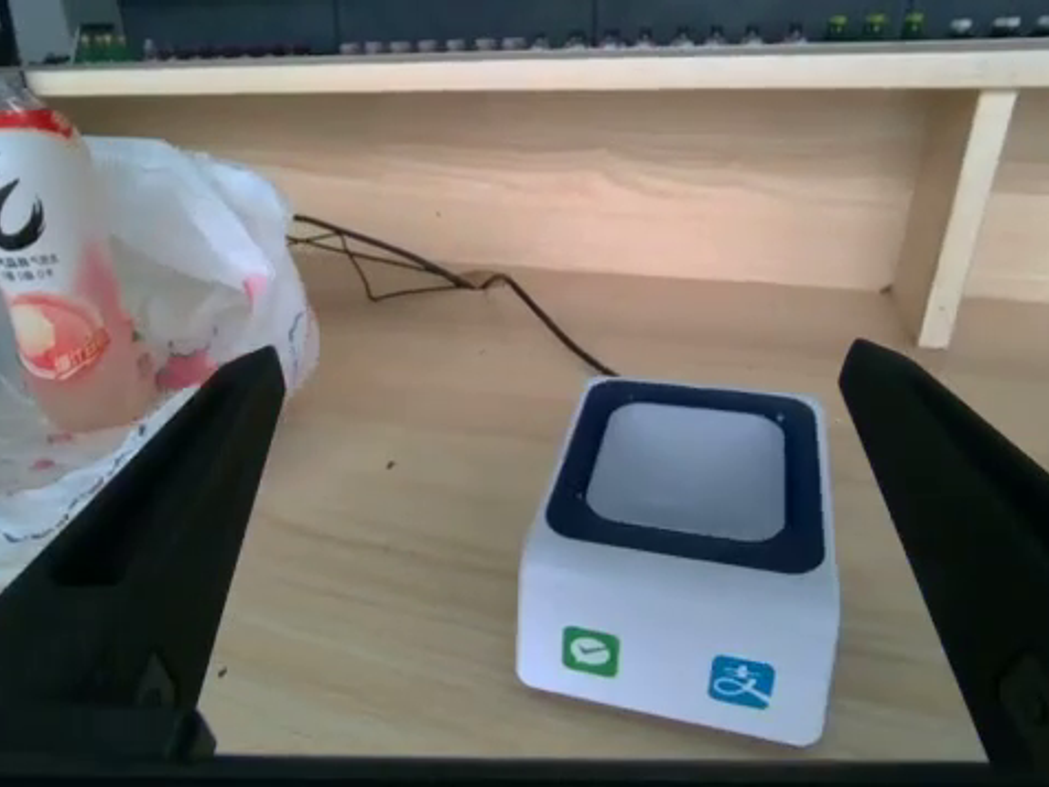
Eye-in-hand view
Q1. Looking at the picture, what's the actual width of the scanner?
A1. 9.0 centimetres.

